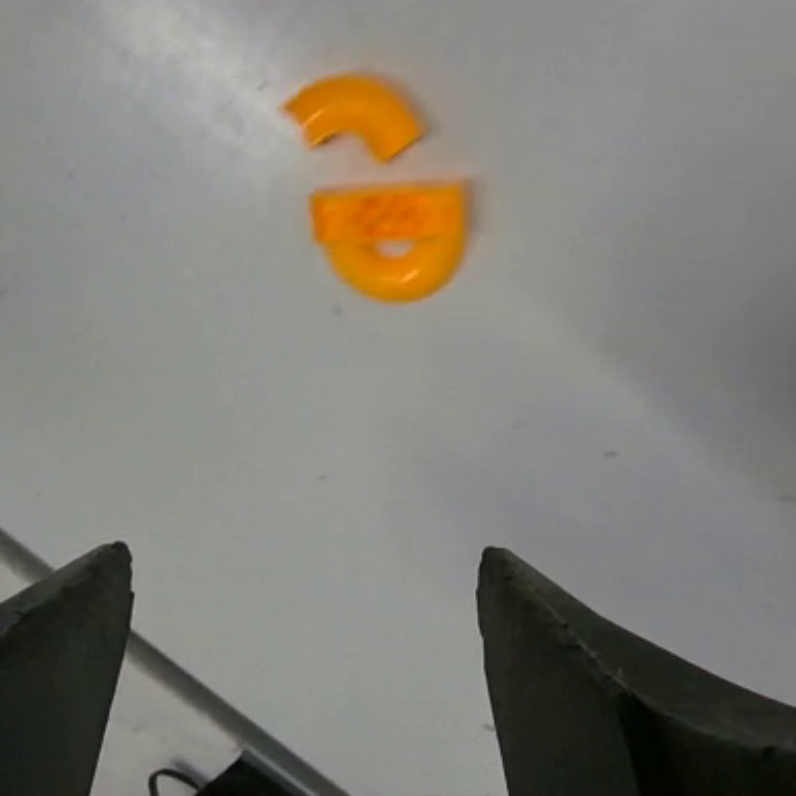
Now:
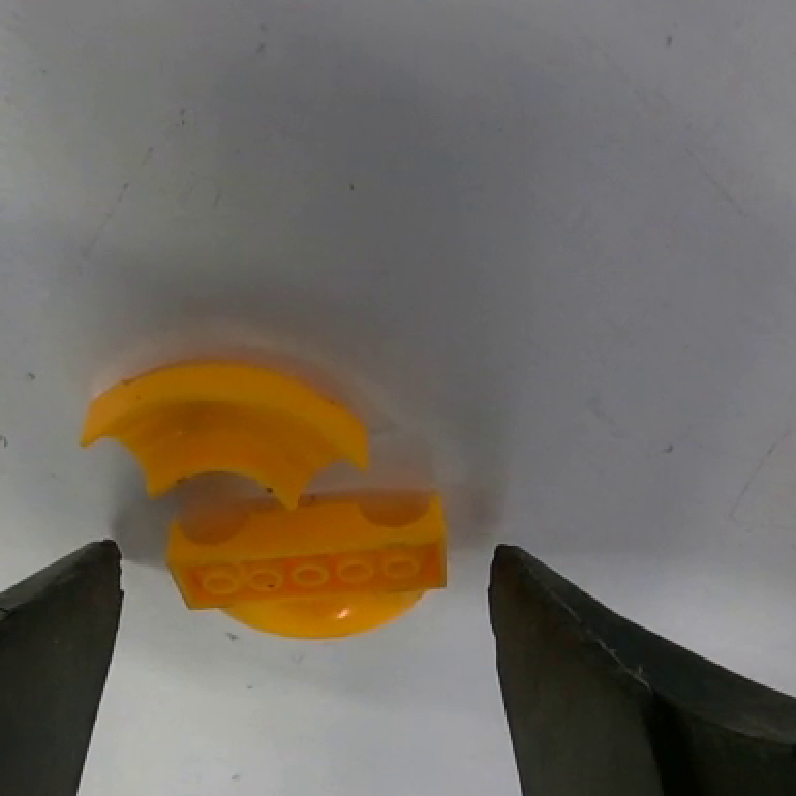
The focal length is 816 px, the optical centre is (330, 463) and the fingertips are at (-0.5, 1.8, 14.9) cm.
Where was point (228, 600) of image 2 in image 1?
[334, 239]
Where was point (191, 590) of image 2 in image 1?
[314, 226]
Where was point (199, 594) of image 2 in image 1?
[318, 231]
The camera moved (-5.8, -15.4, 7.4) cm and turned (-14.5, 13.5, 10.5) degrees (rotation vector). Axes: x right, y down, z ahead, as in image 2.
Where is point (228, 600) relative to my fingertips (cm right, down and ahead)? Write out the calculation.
Same point in image 1: (334, 239)
Lens distortion: small
Corrected for the turn = (334, 239) rotated by (14.5, -13.5, -10.5) degrees = (59, 5)
Disparity in y = 5 − 600 = -595 px
Pixels from centre = 5 − 463 = -458 px
Depth = (focal length × move down − pixels from centre × move ahead) ÷ disparity = (816 × (-15.4) − (-458) × 7.4) ÷ (-595) = (-12566.4 − (-3389.2)) ÷ (-595) = -9177.2 ÷ (-595) = 15.4 cm
Right of the camera = (x − centre x) × depth ÷ focal length = (228 − 330) × 15.4 ÷ 816 = -1.9 cm
Down from the camera = (y − centre y) × depth ÷ focal length = (600 − 463) × 15.4 ÷ 816 = 2.6 cm
Offset = (right, down, depth) − fingertips = (-1.9, 2.6, 15.4) − (-0.5, 1.8, 14.9) = (-1.4, 0.8, 0.5) cm
Would closing now pinch that exact spot? yes
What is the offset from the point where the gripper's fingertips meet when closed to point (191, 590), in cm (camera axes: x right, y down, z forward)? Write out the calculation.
Same point in image 1: (314, 226)
Lens distortion: small
Corrected for the turn = (314, 226) rotated by (14.5, -13.5, -10.5) degrees = (31, -10)
Disparity in y = -10 − 590 = -600 px
Pixels from centre = -10 − 463 = -473 px
Depth = (focal length × move down − pixels from centre × move ahead) ÷ disparity = (816 × (-15.4) − (-473) × 7.4) ÷ (-600) = (-12566.4 − (-3500.2)) ÷ (-600) = -9066.2 ÷ (-600) = 15.1 cm
Right of the camera = (x − centre x) × depth ÷ focal length = (191 − 330) × 15.1 ÷ 816 = -2.6 cm
Down from the camera = (y − centre y) × depth ÷ focal length = (590 − 463) × 15.1 ÷ 816 = 2.4 cm
Offset = (right, down, depth) − fingertips = (-2.6, 2.4, 15.1) − (-0.5, 1.8, 14.9) = (-2.1, 0.6, 0.2) cm
Would closing now pinch that exact spot? maybe
